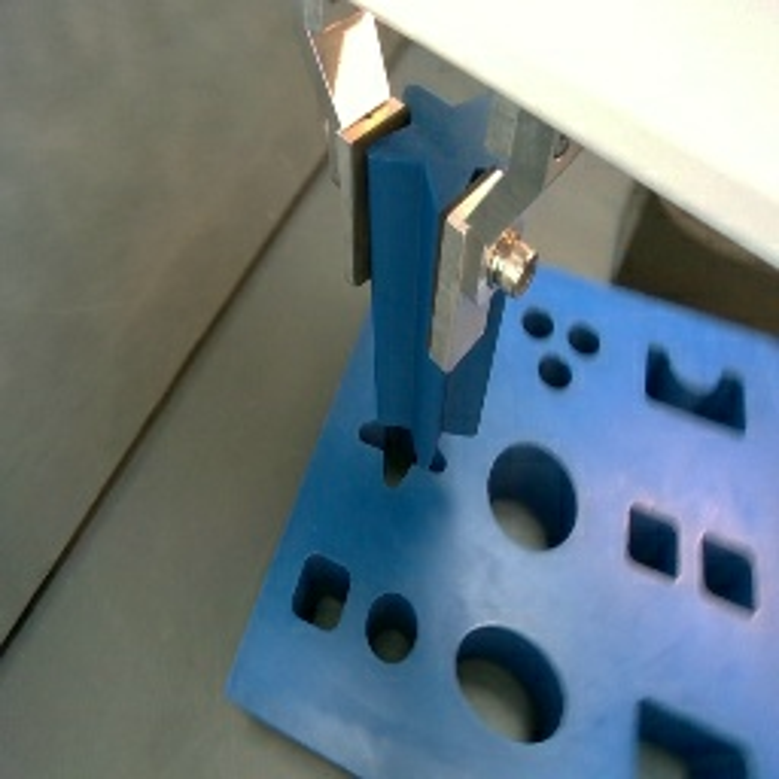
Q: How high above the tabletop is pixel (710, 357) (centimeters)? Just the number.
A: 4.9
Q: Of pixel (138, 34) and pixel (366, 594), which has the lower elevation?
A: pixel (366, 594)
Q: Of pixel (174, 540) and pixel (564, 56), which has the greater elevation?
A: pixel (564, 56)
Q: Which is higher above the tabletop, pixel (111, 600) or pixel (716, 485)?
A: pixel (716, 485)
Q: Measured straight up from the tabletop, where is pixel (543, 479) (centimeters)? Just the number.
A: 3.1
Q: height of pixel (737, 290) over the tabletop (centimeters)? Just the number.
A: 3.7
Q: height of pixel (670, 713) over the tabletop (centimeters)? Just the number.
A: 4.8
